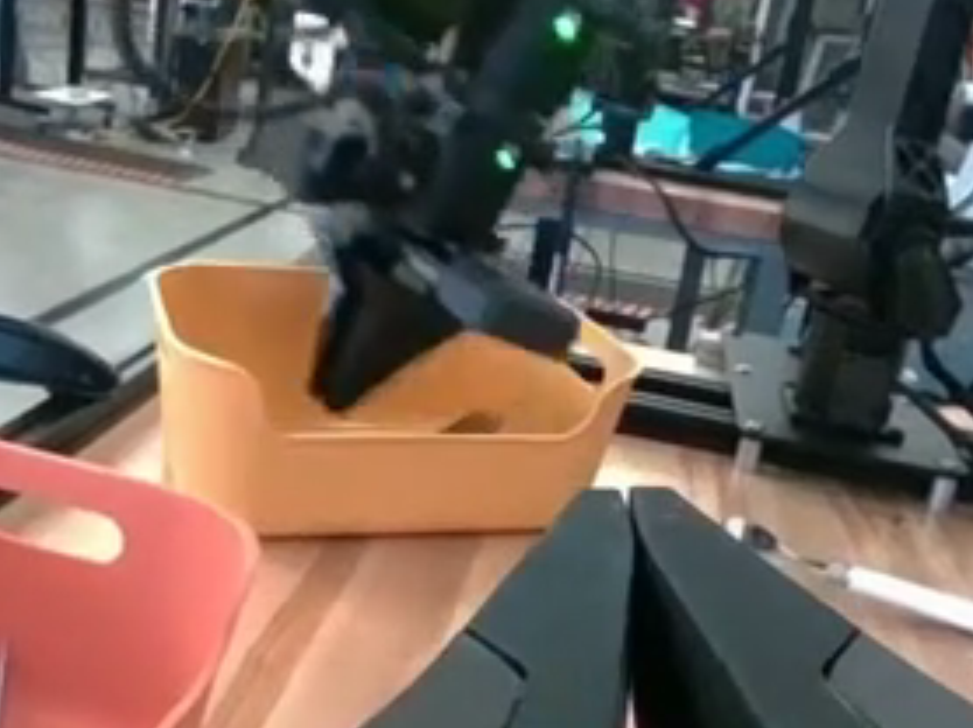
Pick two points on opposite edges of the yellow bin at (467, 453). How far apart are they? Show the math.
Real span ≈ 19.5 cm
Opposite edges: (162, 399), (624, 399)
Apparent span = 624 − 162 = 462 px
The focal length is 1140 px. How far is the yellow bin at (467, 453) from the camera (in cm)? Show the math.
Distance from the camera = focal length × real span ÷ apparent span = 1140 × 19.5 ÷ 462 = 48.1 cm
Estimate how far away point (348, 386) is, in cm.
50.2
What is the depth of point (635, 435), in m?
0.640
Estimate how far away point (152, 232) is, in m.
4.061
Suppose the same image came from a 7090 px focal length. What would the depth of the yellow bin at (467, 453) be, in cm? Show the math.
Distance from the camera = focal length × real span ÷ apparent span = 7090 × 19.5 ÷ 462 = 299.3 cm
